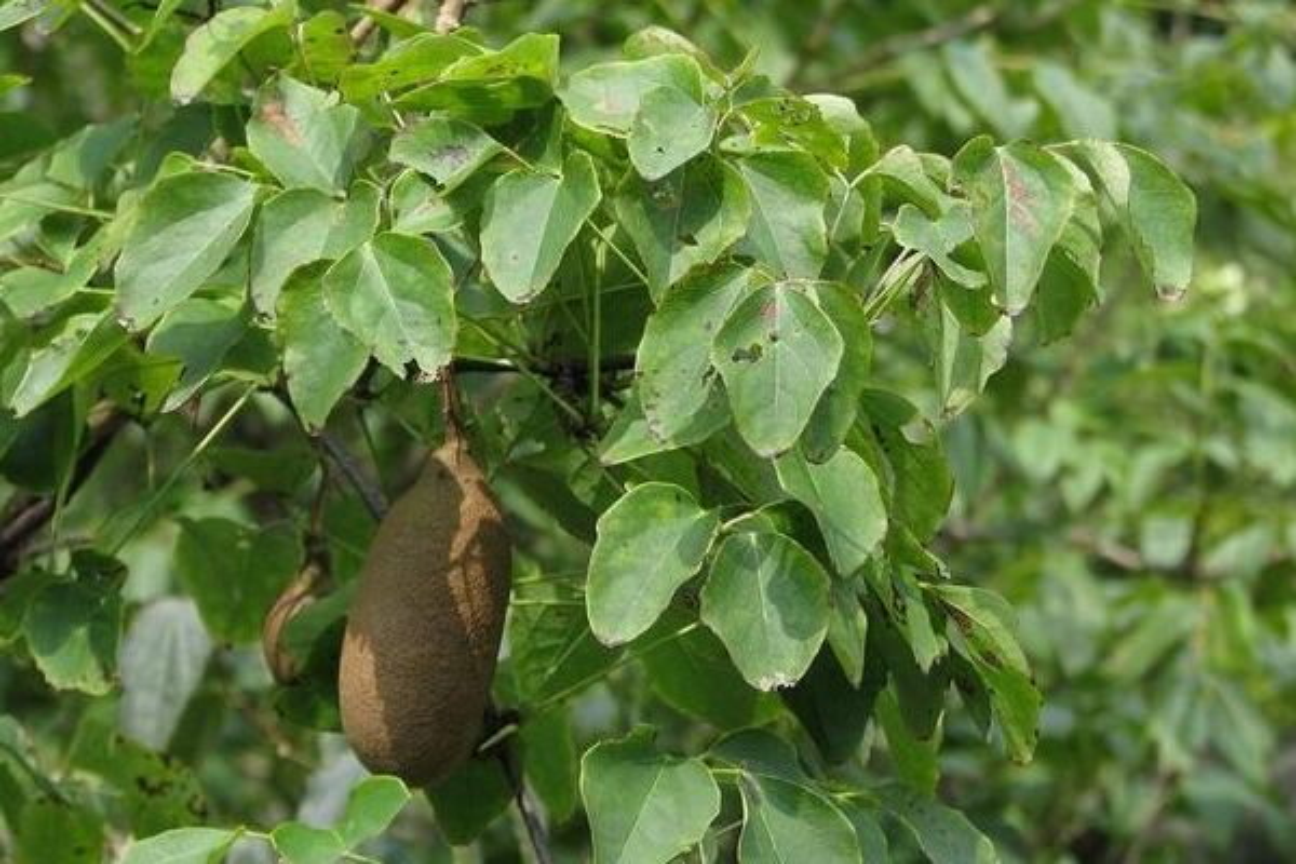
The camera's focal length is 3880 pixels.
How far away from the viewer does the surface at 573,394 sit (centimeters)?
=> 118.8 centimetres
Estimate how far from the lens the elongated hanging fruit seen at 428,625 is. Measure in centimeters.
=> 111.6 centimetres
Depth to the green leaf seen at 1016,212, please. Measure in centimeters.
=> 107.7 centimetres
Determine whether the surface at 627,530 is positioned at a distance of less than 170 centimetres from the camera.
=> yes
